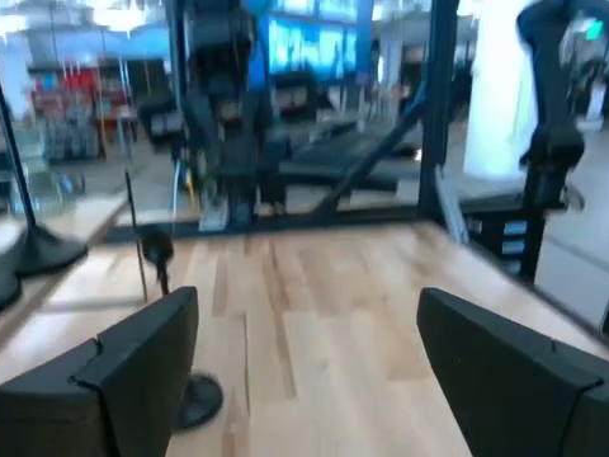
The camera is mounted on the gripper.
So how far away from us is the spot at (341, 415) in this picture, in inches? 11.3 inches.
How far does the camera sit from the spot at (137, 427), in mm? 69 millimeters.
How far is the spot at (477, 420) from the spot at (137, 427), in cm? 6.5 centimeters.
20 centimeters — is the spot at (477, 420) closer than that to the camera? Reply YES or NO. YES.
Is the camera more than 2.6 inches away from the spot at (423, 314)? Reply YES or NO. YES.
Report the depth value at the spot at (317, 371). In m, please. 0.325 meters.
